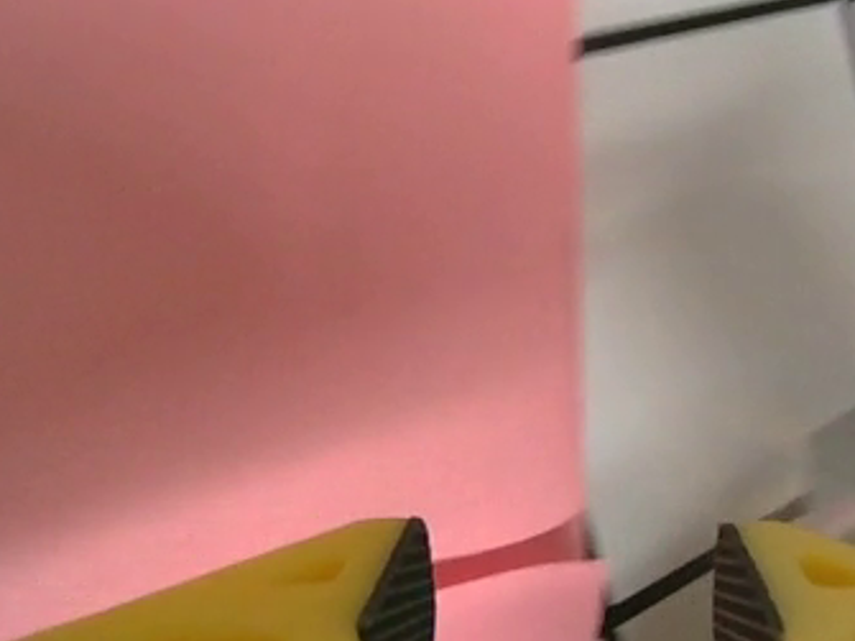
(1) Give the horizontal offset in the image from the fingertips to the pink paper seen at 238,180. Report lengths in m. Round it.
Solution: Left 0.05 m
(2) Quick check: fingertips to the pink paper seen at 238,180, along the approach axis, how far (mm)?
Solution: 67 mm
